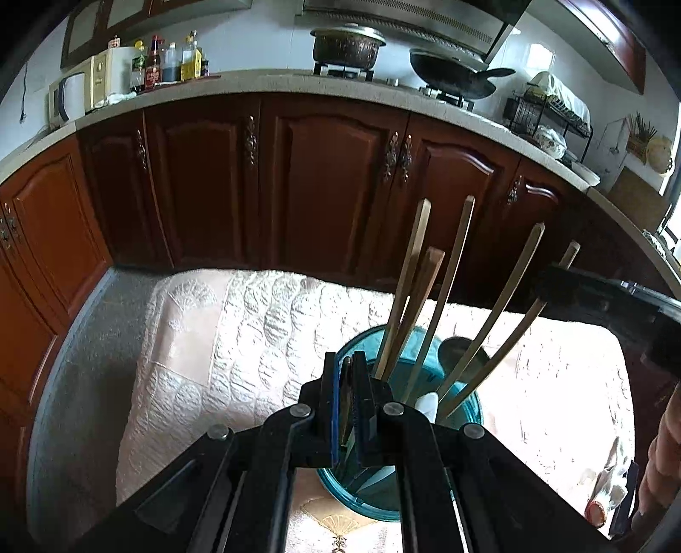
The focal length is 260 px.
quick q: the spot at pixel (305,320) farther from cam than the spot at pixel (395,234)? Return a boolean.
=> false
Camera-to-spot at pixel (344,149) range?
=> I'd say 25.7 inches.
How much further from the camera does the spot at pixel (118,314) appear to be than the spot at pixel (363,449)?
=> by 30.0 inches
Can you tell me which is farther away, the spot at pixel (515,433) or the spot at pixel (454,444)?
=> The spot at pixel (515,433) sits farther back.
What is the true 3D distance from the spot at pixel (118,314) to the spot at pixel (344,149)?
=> That's roughly 43.6 inches.
